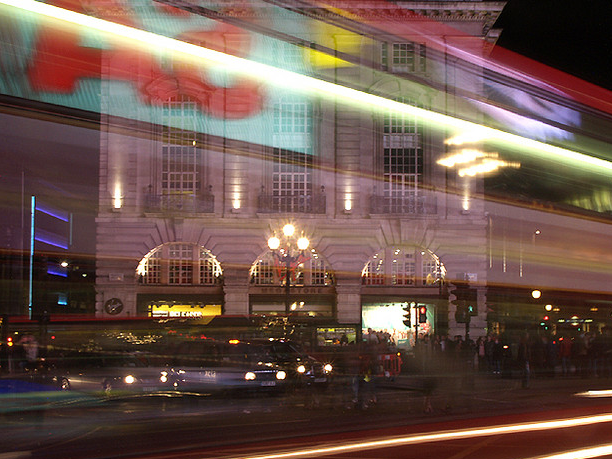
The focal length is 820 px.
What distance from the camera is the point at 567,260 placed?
2205 cm

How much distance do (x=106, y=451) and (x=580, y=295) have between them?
17.1 metres

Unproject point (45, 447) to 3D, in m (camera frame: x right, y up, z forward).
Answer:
(-4.12, -3.45, 12.92)

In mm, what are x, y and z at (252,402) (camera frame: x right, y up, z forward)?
(-1244, -4029, 18992)

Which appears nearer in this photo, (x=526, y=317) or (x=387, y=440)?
(x=387, y=440)

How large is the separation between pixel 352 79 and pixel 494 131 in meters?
23.8

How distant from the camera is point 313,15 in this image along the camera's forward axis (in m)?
35.8

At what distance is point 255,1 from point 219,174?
9773mm

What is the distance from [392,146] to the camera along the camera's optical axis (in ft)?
144

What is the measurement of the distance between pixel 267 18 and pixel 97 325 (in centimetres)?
1685

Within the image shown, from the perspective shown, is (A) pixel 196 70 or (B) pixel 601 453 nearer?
(B) pixel 601 453

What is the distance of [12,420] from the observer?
50.5 feet

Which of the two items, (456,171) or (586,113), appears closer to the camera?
(586,113)

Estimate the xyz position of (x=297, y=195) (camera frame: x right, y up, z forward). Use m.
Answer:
(-0.44, 1.76, 42.86)

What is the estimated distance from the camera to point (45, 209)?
40915mm

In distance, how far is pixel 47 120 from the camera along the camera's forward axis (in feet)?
63.0

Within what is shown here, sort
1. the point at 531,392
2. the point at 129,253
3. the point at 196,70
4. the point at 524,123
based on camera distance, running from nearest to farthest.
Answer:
the point at 524,123, the point at 531,392, the point at 196,70, the point at 129,253

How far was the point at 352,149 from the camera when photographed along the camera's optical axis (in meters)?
43.6

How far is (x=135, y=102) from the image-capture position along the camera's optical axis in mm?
36560

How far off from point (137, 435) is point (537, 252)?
16426 millimetres

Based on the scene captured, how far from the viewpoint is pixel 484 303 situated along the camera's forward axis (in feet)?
138

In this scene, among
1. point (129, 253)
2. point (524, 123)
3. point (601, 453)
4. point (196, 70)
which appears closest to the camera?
point (601, 453)

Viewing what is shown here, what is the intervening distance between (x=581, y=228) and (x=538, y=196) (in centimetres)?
128
